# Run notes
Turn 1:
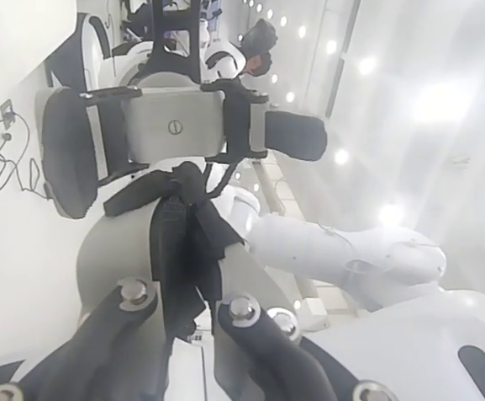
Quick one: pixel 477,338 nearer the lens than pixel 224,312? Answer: no
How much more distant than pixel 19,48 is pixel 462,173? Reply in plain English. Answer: by 414 centimeters
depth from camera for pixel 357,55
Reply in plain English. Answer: It's 576 centimeters away.
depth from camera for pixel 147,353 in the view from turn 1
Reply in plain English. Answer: Roughly 9 centimeters.
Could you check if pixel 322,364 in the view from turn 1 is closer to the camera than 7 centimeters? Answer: no
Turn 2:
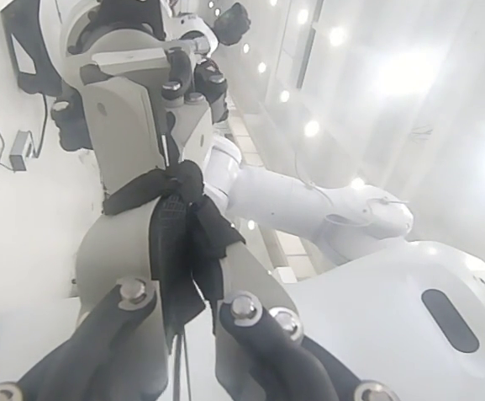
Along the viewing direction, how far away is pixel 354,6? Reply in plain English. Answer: Depth: 535 centimeters.
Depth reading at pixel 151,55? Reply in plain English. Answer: It's 19 centimeters away.
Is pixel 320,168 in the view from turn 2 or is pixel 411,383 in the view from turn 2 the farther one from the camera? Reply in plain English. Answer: My answer is pixel 320,168 in the view from turn 2.
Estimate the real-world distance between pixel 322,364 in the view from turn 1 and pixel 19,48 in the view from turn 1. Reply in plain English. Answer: About 48 centimeters apart.
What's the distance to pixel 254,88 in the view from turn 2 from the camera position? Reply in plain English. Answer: The depth is 692 centimeters.
